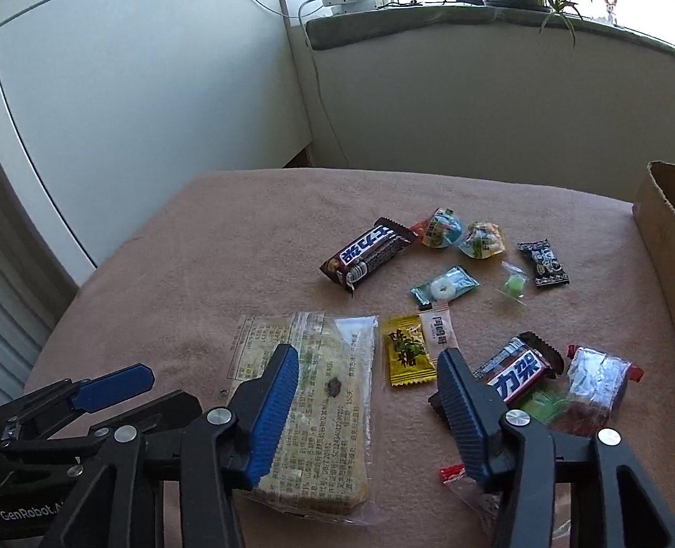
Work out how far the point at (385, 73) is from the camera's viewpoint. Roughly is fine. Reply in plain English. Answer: Somewhere near 607 mm.
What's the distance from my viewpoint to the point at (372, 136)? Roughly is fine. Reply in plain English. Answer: Around 733 mm.
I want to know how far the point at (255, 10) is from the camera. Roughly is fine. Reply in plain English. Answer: 511 mm or so.
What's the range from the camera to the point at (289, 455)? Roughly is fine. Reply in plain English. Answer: Roughly 135 mm from the viewpoint.
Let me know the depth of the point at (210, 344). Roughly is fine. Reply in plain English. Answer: 233 mm from the camera.
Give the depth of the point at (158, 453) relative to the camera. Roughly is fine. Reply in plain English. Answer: The camera is 68 mm from the point at (158, 453).
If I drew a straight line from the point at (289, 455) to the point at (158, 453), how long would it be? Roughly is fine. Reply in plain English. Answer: Somewhere around 80 mm.
